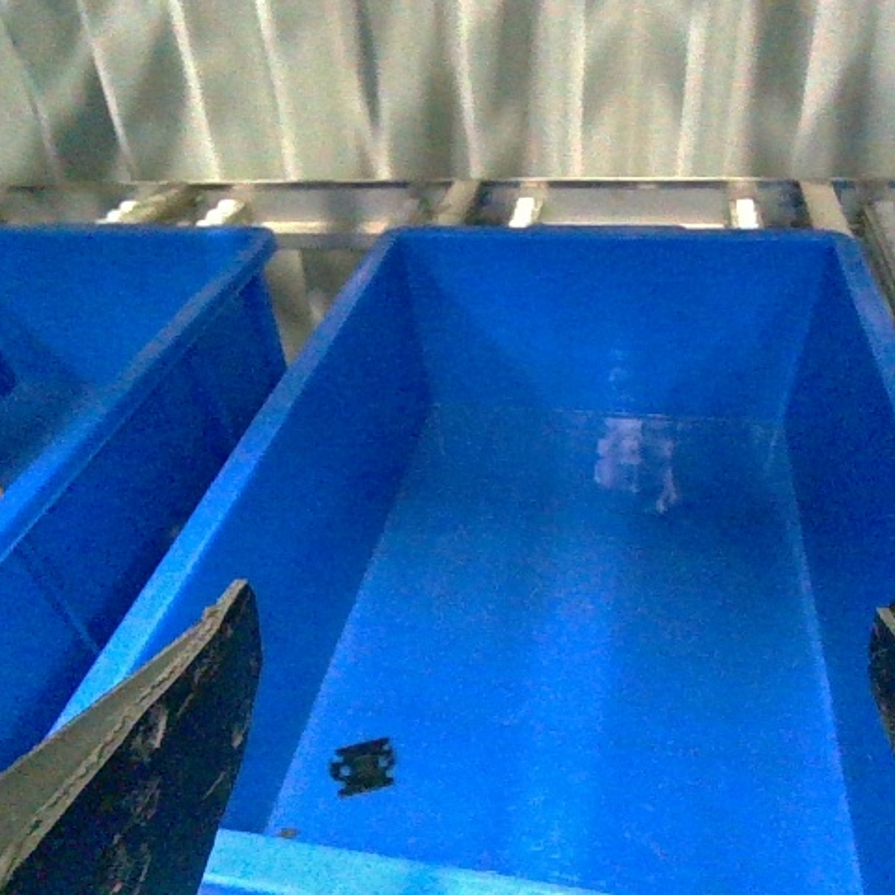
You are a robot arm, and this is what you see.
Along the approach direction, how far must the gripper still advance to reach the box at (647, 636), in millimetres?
294 mm
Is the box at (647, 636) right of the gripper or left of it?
right
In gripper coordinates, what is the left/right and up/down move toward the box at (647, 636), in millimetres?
91 mm right / 284 mm down
